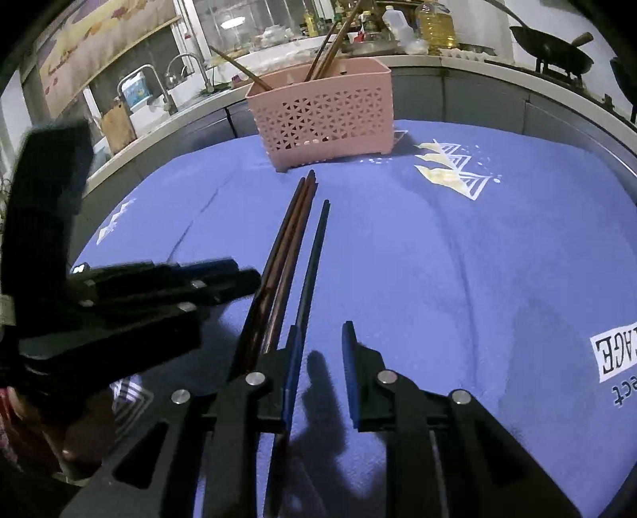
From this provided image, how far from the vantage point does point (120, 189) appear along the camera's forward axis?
647mm

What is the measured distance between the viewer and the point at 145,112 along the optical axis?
0.823 m

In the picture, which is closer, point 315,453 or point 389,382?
point 389,382

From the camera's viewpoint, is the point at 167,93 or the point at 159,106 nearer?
the point at 167,93

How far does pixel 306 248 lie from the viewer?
193mm

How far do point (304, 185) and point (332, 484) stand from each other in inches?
9.87

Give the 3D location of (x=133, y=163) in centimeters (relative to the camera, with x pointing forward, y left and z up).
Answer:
(60.4, 65.5, 38.5)

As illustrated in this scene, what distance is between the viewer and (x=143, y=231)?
0.292 metres

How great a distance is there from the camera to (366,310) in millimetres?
149

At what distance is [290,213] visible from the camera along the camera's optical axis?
21.9 centimetres

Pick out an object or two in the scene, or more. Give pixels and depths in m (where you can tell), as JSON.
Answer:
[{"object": "pink perforated utensil basket", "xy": [322, 119], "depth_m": 0.235}, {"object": "single dark chopstick", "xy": [314, 250], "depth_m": 0.189}, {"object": "sink", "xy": [159, 87]}, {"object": "blue tablecloth", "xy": [477, 259], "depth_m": 0.151}]

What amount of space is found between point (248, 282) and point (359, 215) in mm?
109

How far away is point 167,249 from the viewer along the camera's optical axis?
0.242 meters

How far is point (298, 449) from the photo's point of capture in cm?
10.6

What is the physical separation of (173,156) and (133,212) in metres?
0.410

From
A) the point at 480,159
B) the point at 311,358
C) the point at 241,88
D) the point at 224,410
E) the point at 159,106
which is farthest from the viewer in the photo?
the point at 159,106

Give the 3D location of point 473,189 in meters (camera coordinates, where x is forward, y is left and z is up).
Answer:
(0.196, -0.149, 0.082)

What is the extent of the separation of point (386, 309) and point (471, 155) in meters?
0.245
